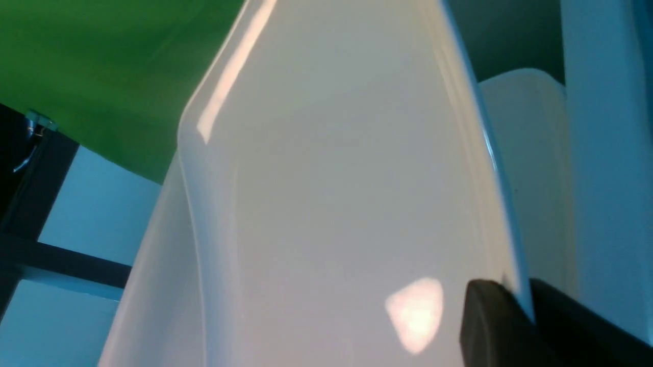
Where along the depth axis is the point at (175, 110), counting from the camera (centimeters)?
46 cm
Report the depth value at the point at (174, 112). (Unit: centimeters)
46 cm
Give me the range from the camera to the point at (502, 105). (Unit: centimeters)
26 cm
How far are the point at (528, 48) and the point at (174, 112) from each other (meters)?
0.33 m
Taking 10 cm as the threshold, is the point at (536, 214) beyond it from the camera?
Yep
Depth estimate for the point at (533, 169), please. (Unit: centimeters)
23 cm
